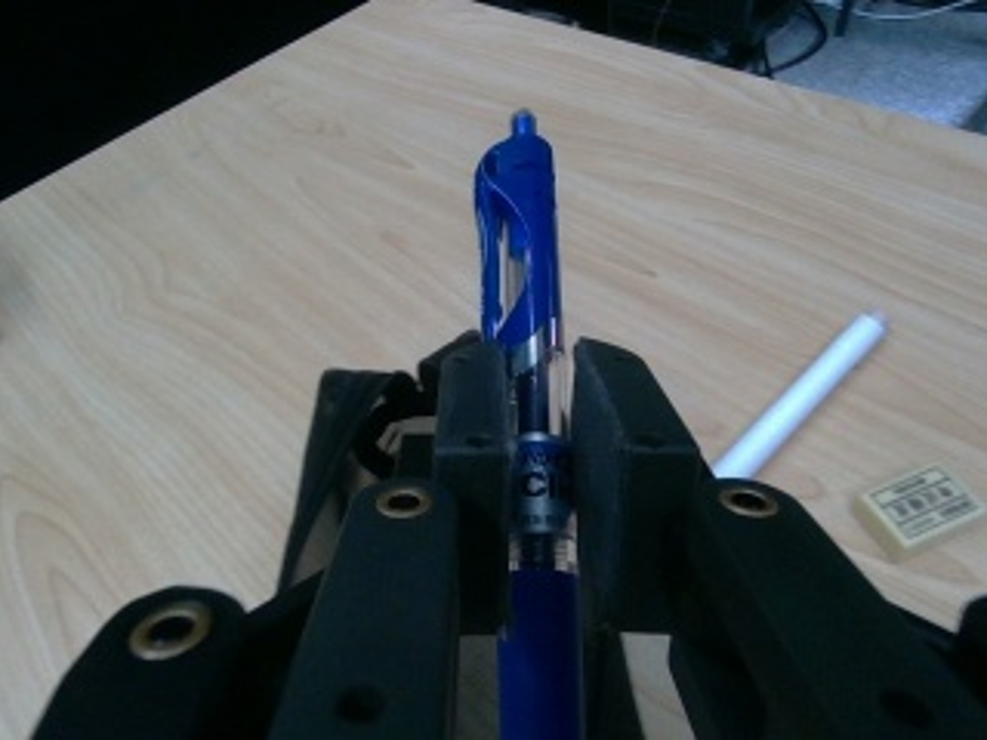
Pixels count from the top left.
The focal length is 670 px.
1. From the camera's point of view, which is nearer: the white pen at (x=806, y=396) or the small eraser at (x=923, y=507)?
the small eraser
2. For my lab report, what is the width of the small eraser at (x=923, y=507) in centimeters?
2.2 cm
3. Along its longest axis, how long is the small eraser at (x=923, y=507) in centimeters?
3.5 cm
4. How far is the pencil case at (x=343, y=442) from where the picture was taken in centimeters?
20.5 cm
